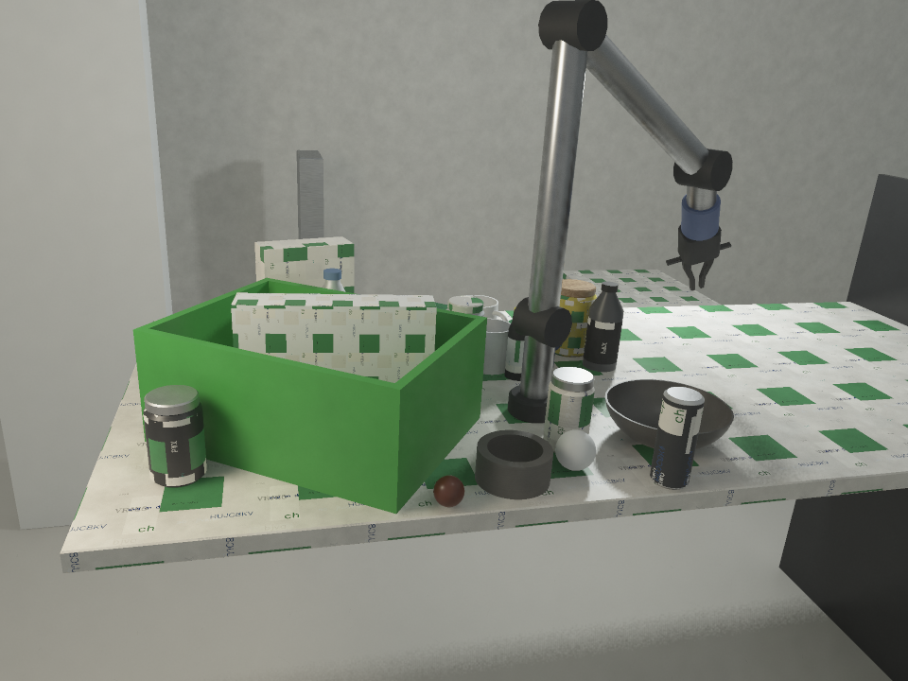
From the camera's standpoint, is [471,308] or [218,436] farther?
[471,308]

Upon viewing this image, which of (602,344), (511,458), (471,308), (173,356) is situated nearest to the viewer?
(173,356)

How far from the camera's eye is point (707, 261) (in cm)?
136.7

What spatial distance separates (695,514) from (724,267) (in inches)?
83.82

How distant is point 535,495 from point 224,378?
1.423ft

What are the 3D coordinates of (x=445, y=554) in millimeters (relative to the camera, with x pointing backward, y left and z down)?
(-2208, 24, 643)

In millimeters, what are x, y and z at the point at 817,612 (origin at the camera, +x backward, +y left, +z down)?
(-2056, -1017, 760)

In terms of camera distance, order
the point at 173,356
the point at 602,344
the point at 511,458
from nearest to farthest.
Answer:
the point at 173,356 < the point at 511,458 < the point at 602,344

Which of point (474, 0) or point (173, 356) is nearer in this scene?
point (173, 356)

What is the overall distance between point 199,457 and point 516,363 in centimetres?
58.2

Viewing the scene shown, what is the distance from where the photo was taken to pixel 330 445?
0.922 meters

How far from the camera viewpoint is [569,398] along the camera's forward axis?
3.412ft

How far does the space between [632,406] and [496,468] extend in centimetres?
34.6

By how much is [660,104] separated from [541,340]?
15.33 inches

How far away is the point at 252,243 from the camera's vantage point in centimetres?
356.6

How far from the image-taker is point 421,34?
340.2 cm

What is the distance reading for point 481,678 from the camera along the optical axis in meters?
1.770

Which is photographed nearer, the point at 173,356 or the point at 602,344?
the point at 173,356

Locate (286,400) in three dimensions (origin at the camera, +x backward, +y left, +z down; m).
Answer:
(-0.927, 0.212, 0.076)

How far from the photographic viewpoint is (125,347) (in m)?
2.087

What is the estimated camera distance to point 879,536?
185.9 cm

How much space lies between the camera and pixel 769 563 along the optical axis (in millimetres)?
2254

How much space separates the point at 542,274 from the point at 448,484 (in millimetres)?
360
